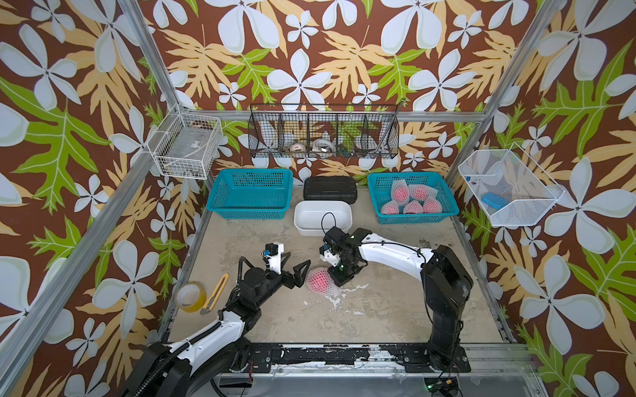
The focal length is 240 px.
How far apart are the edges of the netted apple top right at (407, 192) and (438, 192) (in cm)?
13.7
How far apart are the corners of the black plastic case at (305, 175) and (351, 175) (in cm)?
23.3
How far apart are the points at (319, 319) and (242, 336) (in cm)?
30.2
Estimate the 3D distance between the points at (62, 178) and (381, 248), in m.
0.722
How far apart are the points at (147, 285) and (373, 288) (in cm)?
76.9
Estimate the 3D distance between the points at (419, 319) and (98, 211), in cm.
99.6
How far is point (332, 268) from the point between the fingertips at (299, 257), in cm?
11.4
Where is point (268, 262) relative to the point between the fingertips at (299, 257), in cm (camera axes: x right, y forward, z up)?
-8.4, -10.6, 0.7
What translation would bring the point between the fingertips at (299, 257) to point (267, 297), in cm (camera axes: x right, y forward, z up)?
-8.4, -11.3, -9.4
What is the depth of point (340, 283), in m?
0.764
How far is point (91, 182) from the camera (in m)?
0.583
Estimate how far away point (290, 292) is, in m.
0.897
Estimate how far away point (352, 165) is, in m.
1.166
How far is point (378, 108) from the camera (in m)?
0.945
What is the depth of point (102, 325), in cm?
61.6
